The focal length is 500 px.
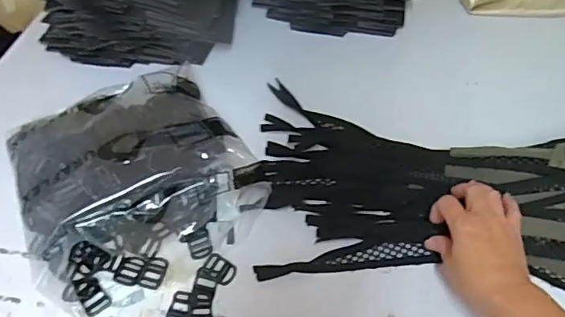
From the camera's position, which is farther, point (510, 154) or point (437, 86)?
point (437, 86)

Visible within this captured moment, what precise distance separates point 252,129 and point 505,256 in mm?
360

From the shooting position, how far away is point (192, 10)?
2.330ft

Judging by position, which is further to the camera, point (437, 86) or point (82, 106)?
point (437, 86)

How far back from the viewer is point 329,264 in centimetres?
55.8

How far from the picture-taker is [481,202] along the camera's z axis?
1.671 ft

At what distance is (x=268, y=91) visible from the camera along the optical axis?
28.69 inches

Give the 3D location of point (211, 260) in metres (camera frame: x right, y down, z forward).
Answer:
(-0.078, 0.115, 0.566)

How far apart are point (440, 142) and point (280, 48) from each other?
298mm

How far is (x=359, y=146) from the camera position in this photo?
0.64 m

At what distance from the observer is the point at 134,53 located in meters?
0.75

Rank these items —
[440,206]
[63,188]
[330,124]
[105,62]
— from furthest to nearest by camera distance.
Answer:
[105,62]
[330,124]
[63,188]
[440,206]

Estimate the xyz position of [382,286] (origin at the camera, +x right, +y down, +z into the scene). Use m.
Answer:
(0.111, 0.141, 0.540)

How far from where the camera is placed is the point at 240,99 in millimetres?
720

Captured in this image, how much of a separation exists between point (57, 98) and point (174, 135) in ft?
0.76

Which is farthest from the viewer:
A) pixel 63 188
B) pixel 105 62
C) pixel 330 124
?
pixel 105 62

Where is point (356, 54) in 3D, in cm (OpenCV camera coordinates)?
(11.6, -16.4, 77.2)

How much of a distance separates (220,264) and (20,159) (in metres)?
0.28

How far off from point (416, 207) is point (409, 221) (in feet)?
0.06

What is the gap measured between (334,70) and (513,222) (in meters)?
0.36

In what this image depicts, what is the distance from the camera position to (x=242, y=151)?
0.63m

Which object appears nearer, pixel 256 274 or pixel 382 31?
pixel 256 274

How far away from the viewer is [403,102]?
2.323ft
